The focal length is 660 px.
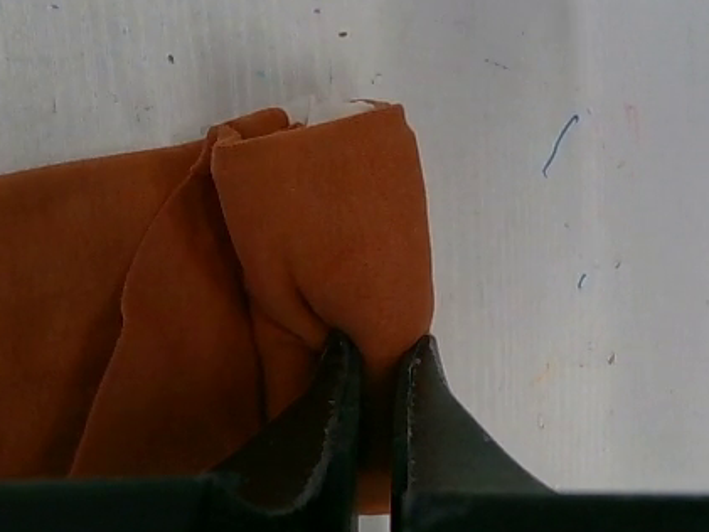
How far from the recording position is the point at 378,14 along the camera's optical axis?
0.527 ft

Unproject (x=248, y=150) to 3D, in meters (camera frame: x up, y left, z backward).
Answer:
(0.022, 0.020, -0.127)

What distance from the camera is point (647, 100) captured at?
21.3 centimetres

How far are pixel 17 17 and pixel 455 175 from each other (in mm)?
105

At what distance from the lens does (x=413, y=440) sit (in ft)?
0.288

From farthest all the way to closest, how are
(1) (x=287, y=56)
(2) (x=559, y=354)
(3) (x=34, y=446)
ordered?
(2) (x=559, y=354)
(1) (x=287, y=56)
(3) (x=34, y=446)

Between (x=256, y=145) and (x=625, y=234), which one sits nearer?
(x=256, y=145)

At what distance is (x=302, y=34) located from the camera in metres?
0.152

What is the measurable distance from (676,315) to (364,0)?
0.518ft

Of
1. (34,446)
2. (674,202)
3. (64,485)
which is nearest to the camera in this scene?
(64,485)

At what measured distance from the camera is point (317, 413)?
99 mm

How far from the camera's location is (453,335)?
0.179 meters

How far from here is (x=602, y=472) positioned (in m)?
0.214

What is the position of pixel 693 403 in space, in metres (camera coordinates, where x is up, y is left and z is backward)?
(-0.052, -0.128, -0.237)

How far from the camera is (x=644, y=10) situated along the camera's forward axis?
209mm

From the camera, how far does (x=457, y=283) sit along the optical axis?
0.179 metres

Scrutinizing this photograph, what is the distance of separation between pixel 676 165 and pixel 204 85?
0.551ft

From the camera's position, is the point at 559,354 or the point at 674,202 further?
the point at 674,202

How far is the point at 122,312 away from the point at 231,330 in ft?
0.070

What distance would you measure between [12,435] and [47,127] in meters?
0.056

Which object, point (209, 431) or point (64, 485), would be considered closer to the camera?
point (64, 485)

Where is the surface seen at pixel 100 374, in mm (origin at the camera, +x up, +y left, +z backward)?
(-20, 47, -128)

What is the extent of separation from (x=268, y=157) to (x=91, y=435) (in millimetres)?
60
